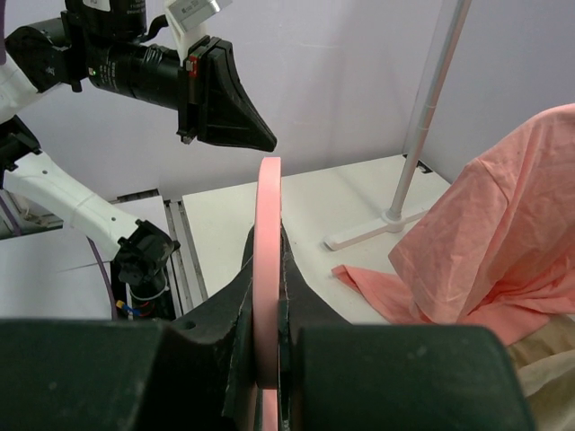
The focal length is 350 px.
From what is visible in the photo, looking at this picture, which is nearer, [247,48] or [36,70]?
[36,70]

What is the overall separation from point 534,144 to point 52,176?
0.623 meters

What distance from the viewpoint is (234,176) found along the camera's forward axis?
0.950 meters

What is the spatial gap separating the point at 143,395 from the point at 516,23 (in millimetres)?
922

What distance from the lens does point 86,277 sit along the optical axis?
683 millimetres

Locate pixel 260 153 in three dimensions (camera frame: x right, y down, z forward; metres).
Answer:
(-0.073, -0.178, 0.929)

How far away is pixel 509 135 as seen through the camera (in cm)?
34.2

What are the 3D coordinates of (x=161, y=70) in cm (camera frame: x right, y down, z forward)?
(-12.5, -14.8, 34.5)

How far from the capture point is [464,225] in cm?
38.0

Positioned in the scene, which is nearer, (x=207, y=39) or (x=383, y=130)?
(x=207, y=39)

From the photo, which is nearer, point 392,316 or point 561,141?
point 561,141

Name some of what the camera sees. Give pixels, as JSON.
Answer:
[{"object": "pink hanger", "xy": [268, 269]}]

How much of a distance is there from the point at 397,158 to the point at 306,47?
0.441 meters

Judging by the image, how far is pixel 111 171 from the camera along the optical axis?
816 mm

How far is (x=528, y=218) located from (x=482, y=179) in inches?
5.23

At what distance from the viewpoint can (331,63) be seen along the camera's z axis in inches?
33.22

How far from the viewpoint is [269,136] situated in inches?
15.71

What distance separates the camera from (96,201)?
0.550 meters
